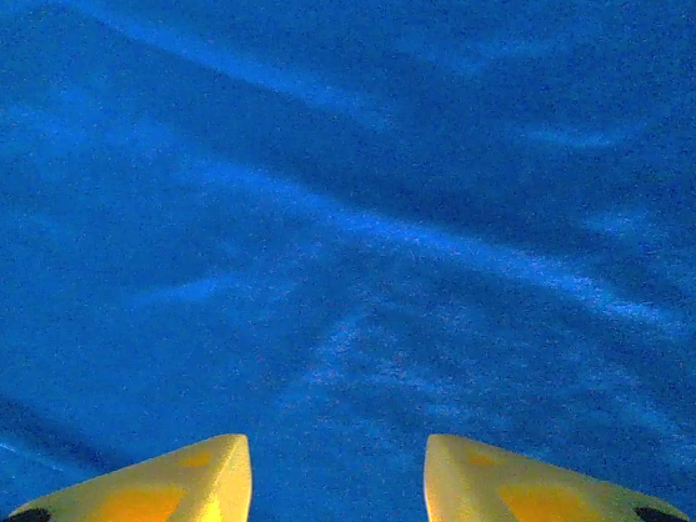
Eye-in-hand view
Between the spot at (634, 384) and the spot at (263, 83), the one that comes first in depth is the spot at (634, 384).
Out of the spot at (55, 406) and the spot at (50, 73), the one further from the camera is the spot at (55, 406).
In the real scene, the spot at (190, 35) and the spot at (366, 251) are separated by 0.12 m, point to point.
